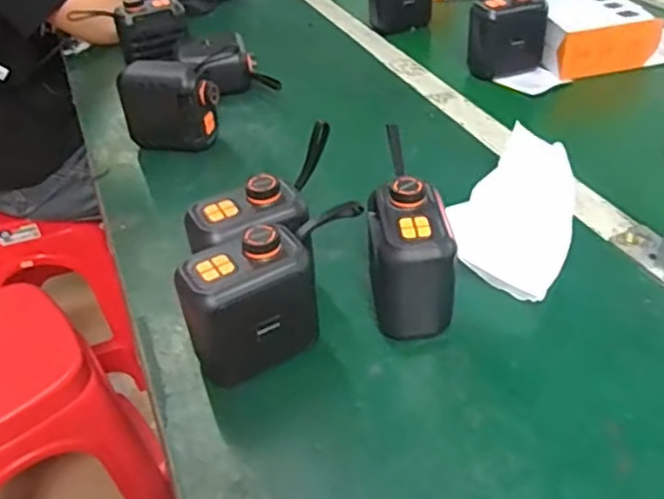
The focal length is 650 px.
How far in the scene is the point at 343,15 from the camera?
1.040m

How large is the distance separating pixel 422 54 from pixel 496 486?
721 millimetres

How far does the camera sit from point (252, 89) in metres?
0.848

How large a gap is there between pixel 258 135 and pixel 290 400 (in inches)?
15.90

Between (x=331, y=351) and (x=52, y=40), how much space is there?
82.2cm

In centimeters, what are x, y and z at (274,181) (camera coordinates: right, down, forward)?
(-4.3, -5.0, 48.8)

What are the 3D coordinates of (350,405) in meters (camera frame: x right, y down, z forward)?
(0.013, 0.107, 0.448)

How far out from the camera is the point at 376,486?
40.2cm

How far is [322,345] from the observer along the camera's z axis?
0.486 m

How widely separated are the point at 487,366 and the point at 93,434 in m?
0.727

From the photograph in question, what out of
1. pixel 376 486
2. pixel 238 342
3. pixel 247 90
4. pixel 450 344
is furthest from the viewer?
pixel 247 90

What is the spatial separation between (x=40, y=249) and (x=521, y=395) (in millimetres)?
1092

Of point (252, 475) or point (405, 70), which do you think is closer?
point (252, 475)

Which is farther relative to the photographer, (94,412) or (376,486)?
(94,412)

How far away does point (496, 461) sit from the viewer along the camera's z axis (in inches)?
16.17

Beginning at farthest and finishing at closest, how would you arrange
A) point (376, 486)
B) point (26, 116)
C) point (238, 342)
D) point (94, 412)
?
point (26, 116) → point (94, 412) → point (238, 342) → point (376, 486)

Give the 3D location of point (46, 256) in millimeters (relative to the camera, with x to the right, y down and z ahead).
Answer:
(-569, 13, 1302)

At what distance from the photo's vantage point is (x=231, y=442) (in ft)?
1.420

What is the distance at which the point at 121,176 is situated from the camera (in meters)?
0.686

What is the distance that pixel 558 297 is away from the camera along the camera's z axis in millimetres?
511

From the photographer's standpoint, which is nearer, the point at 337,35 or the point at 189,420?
the point at 189,420

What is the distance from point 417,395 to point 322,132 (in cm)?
20.4

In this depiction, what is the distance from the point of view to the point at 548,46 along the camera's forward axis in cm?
82.0
